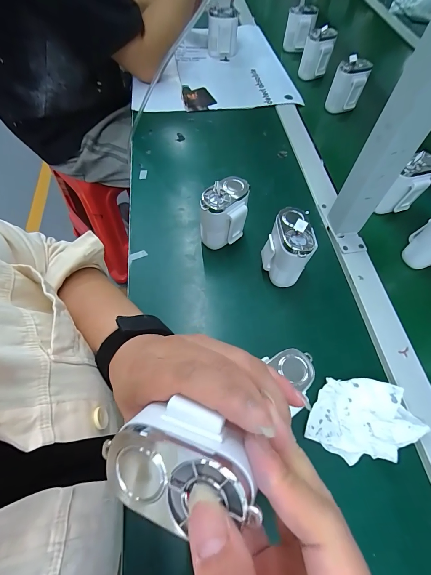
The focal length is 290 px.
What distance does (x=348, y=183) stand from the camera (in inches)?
14.86

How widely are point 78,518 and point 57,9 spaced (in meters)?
0.747

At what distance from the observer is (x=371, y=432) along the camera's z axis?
282 mm

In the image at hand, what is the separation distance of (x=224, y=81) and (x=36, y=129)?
0.489m

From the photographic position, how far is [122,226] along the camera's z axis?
3.422ft

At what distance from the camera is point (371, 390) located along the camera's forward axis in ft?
1.004

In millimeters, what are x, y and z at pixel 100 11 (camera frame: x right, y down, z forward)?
(-208, -498, 516)

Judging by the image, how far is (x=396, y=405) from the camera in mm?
300

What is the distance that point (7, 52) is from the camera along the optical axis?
58.8 centimetres

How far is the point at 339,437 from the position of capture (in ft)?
0.943

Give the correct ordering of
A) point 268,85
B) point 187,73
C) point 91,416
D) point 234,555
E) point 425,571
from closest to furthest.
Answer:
1. point 234,555
2. point 91,416
3. point 425,571
4. point 268,85
5. point 187,73

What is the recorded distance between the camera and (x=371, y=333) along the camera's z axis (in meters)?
0.359

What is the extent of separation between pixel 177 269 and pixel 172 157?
258mm

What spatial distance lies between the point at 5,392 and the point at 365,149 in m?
0.410

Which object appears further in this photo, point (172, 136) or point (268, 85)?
point (268, 85)

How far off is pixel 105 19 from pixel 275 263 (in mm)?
572

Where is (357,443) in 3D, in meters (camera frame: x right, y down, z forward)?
(0.140, 0.154, 0.282)

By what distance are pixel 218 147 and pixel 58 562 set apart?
0.580m

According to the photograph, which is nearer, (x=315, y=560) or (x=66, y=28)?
(x=315, y=560)

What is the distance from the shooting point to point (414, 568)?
0.249 metres

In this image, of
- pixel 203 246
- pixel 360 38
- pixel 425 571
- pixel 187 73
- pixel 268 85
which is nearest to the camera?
pixel 425 571

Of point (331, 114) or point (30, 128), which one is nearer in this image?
point (331, 114)

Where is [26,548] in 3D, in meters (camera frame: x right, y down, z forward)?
(-0.094, 0.129, 0.141)
